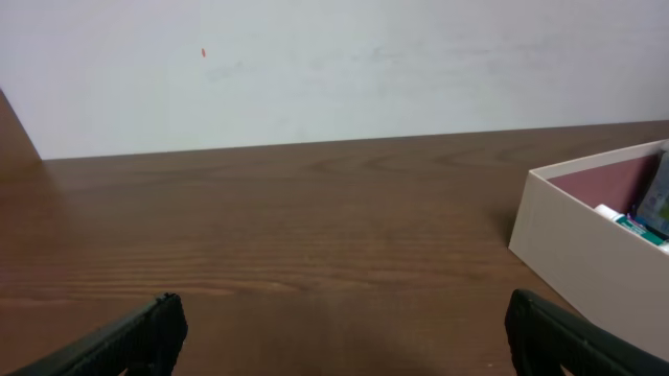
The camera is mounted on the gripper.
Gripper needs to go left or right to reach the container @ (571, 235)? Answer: Right, that's it.
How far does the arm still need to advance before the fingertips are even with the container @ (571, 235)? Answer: It's 15.9 cm.
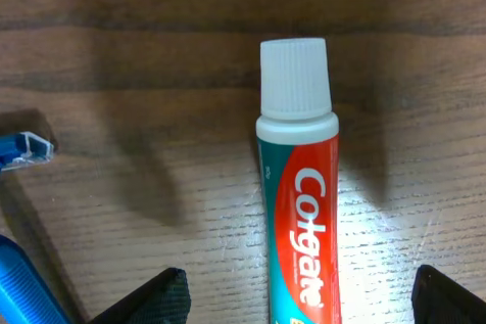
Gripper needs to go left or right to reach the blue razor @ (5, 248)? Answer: Left, that's it.
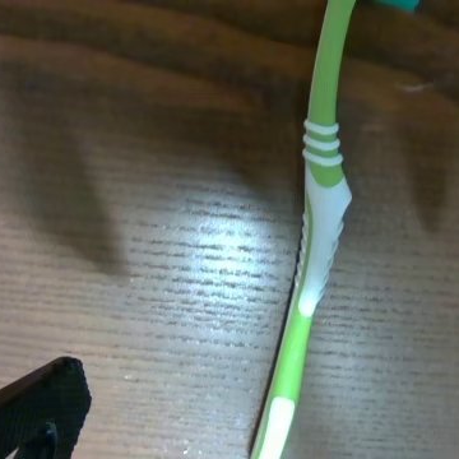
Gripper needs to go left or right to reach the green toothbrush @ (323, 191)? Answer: Right, that's it.
